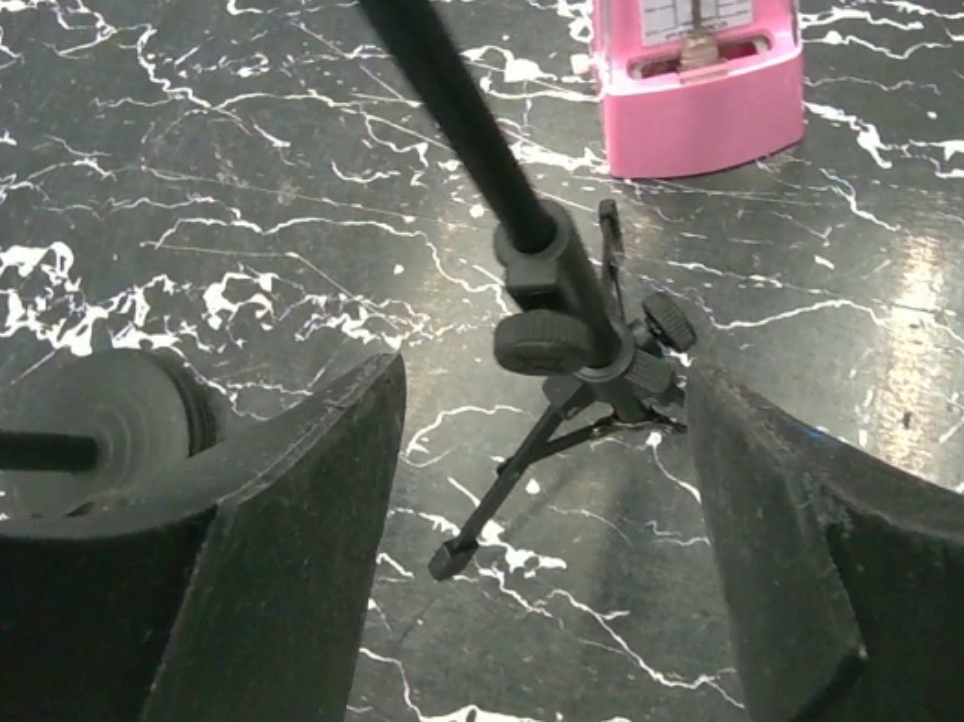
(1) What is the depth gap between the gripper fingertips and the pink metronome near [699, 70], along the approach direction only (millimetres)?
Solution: Roughly 165 millimetres.
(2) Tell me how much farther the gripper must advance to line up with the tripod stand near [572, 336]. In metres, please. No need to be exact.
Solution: Roughly 0.02 metres.
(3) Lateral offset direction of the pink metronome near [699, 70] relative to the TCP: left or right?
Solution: Right.
